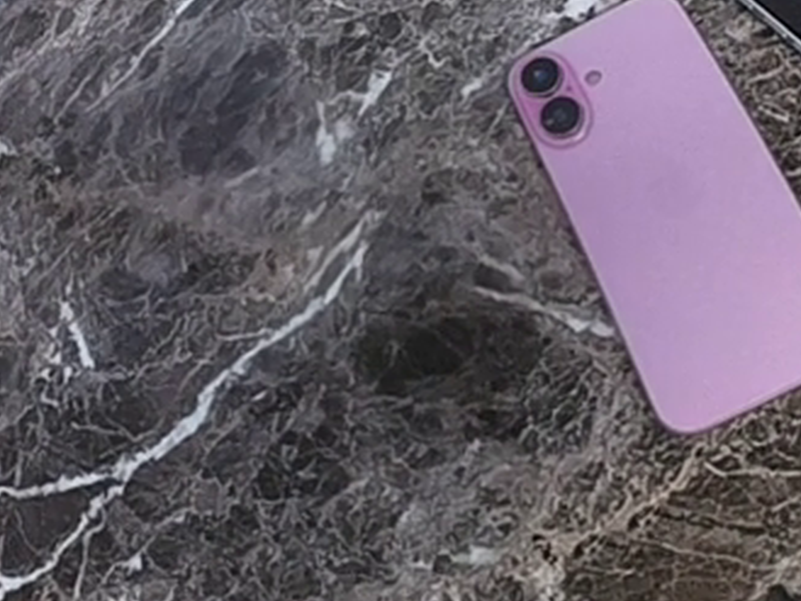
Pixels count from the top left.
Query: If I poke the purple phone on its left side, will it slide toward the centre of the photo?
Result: no
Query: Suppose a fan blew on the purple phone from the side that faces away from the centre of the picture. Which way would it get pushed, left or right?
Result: left
